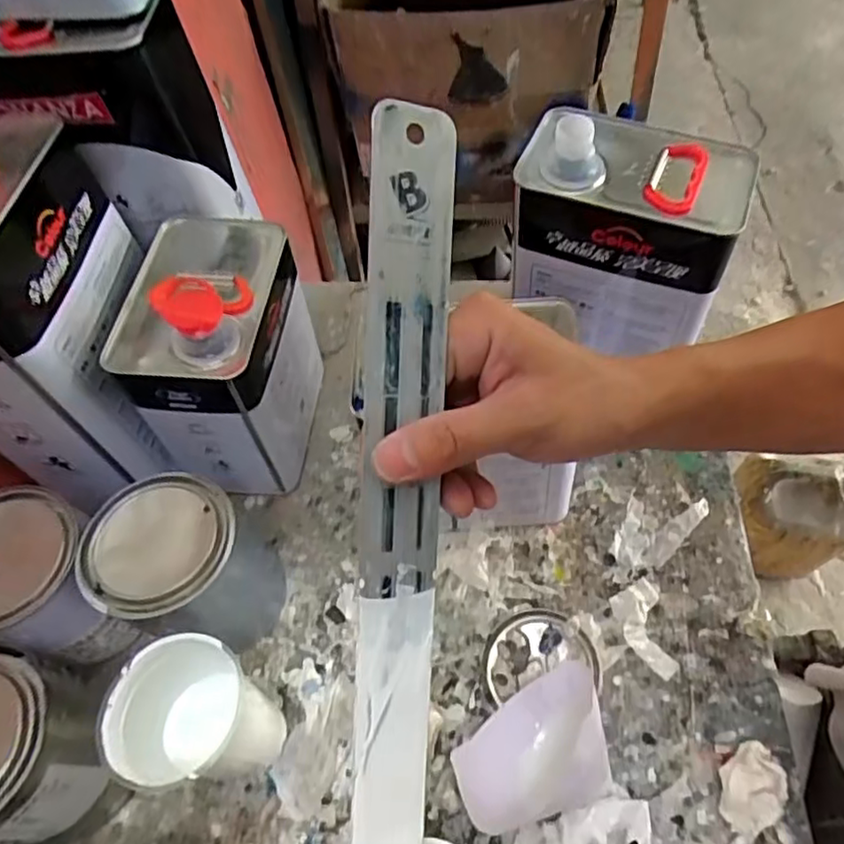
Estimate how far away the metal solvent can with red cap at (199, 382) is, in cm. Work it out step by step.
Endpoints: (228, 218), (228, 493)
Physical span ≈ 23.7 cm
Span in the image = 493 - 218 = 275 px
Focal length ≈ 650 px
Depth = focal length · physical span / span in the image = 650 · 23.7 / 275 = 56.0 cm
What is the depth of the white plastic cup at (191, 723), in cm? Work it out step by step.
Endpoints: (97, 723), (286, 722)
Physical span ≈ 12.9 cm
Span in the image = √((286 - 97)² + (723 - 722)²) = 189 px
Depth = focal length · physical span / span in the image = 650 · 12.9 / 189 = 44.4 cm
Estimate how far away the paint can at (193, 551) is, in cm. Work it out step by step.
Endpoints: (74, 564), (283, 565)
Physical span ≈ 16.2 cm
Span in the image = √((283 - 74)² + (565 - 564)²) = 209 px
Depth = focal length · physical span / span in the image = 650 · 16.2 / 209 = 50.4 cm
